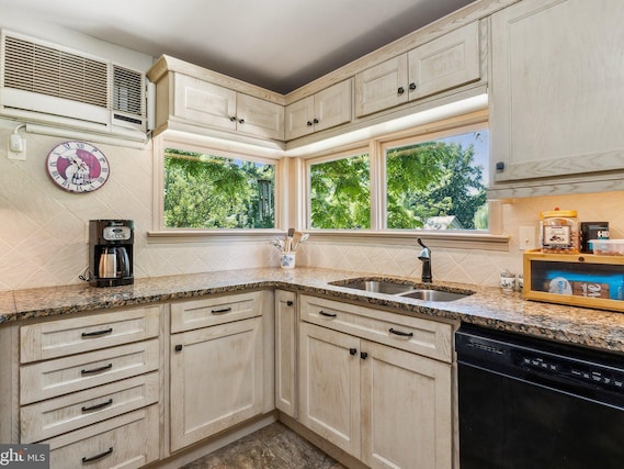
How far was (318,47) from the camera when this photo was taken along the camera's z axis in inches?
85.8

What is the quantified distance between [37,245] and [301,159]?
6.14 feet

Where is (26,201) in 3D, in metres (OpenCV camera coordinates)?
(-1.53, -0.18, 1.92)

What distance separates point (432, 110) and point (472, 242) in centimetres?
74

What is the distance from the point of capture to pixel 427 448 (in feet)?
4.55

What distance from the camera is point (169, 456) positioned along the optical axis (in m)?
1.76

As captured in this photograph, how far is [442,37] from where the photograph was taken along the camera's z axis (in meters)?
1.65

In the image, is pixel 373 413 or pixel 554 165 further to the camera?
pixel 373 413

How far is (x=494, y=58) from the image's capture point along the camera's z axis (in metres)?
1.48

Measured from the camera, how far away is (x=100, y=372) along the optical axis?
5.17 feet

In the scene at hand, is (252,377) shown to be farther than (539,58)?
Yes

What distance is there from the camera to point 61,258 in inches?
79.3

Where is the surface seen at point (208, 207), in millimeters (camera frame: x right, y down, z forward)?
(-775, -207, 2639)

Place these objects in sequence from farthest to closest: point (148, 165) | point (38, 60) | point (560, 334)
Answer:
point (148, 165)
point (38, 60)
point (560, 334)

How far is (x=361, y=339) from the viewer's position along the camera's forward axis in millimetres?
1641

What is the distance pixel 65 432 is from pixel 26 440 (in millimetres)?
122

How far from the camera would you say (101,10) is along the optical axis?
186cm

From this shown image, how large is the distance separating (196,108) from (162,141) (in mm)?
387

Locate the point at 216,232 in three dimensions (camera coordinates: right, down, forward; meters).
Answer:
(-0.70, -0.02, 2.58)

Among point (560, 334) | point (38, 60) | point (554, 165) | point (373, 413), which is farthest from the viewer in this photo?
point (38, 60)

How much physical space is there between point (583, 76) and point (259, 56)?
5.96 ft

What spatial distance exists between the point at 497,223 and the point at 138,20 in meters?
2.23

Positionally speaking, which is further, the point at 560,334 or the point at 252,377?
the point at 252,377
